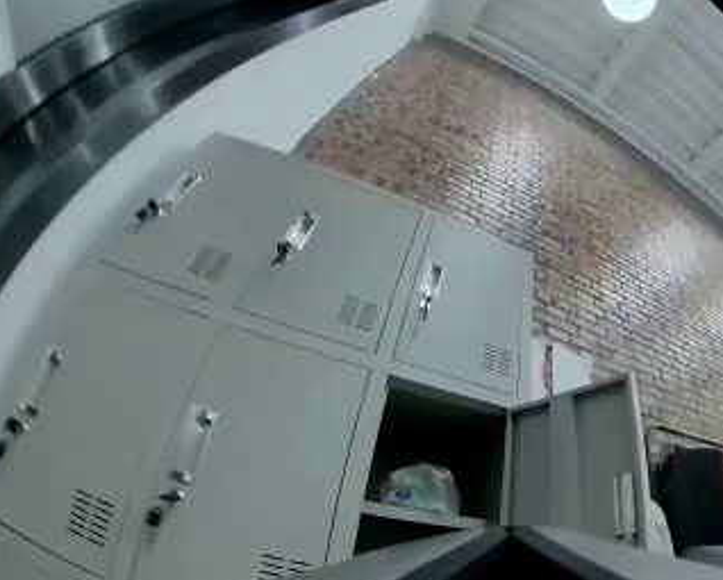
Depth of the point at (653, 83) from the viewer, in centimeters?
approximately 271.4 cm
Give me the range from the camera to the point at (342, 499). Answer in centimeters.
approximately 45.8 cm
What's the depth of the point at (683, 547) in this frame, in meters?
approximately 0.458 m
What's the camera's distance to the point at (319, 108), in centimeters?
approximately 170.3 cm
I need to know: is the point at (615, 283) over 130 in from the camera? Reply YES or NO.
NO
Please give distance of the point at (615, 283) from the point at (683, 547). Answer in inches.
approximately 53.4 in
